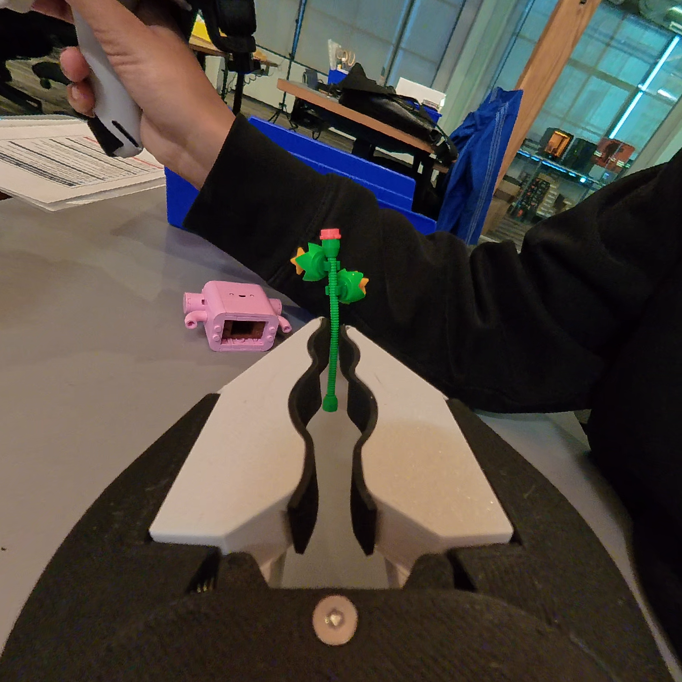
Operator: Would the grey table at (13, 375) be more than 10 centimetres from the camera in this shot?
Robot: yep
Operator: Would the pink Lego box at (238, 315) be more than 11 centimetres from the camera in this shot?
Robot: yep
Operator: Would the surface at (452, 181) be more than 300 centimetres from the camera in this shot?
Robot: nope
